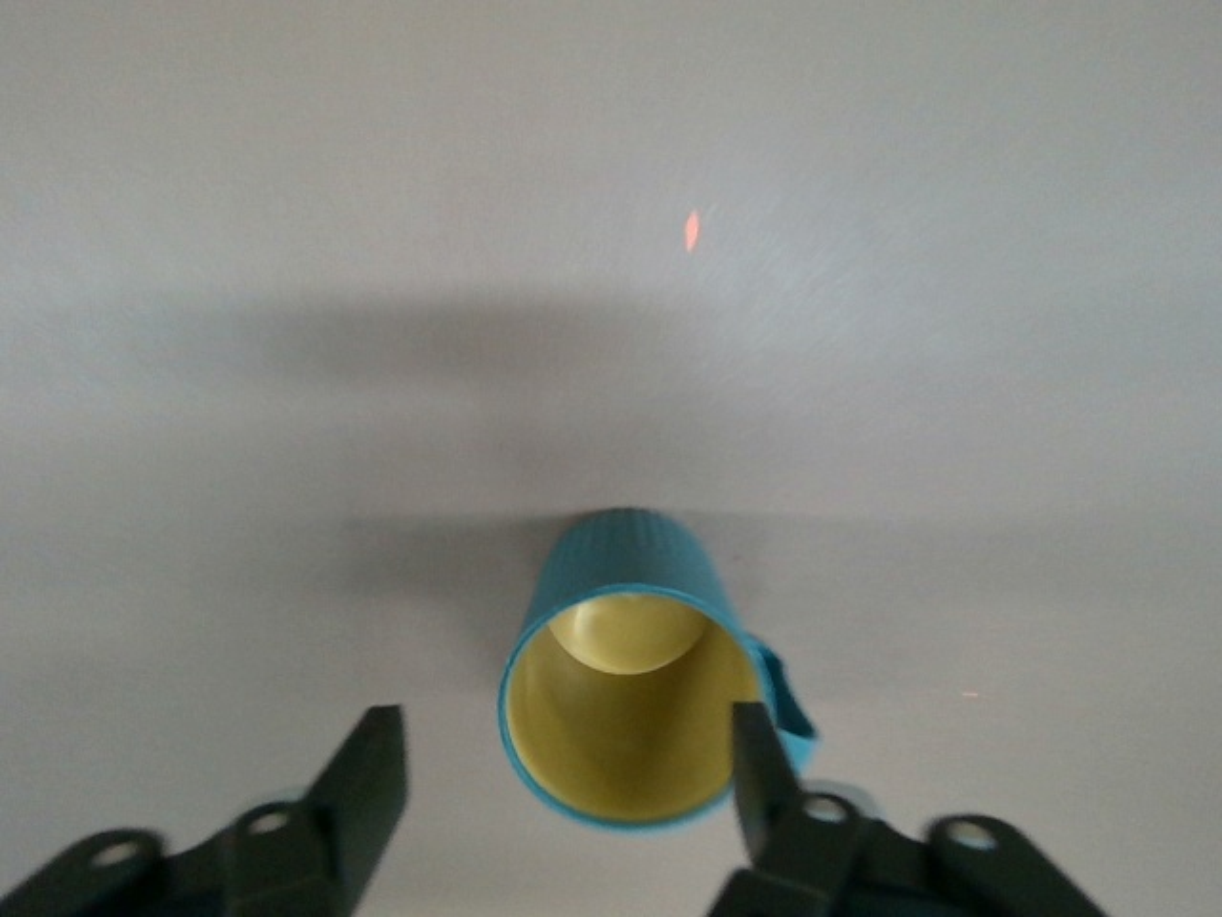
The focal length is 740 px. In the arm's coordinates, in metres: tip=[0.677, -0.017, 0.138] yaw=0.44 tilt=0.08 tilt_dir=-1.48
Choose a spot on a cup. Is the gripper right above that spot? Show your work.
Cup: at (631, 669)
Where the gripper would land: (594, 543)
Offset right in the image ≈ 0.014 m
Offset up in the image ≈ -0.056 m
Image right, in the arm's axes = (cos(yaw), sin(yaw)) = (cos(0.44), sin(0.44)) = (0.905, 0.426)
Image up, in the arm's axes = (-sin(yaw), cos(yaw)) = (-0.426, 0.905)
Move = offset right × image right + offset up × image up = 0.014 × (0.905, 0.426) + (-0.056) × (-0.426, 0.905) = (0.037, -0.045) m
Goal = tip + move = (0.677, -0.017) + (0.037, -0.045) = (0.714, -0.062) m
Length of the move = √(0.037² + (-0.045)²) = 0.058 m
Lined up (within 0.02 m)? 0.058 ≥ 0.02, so no
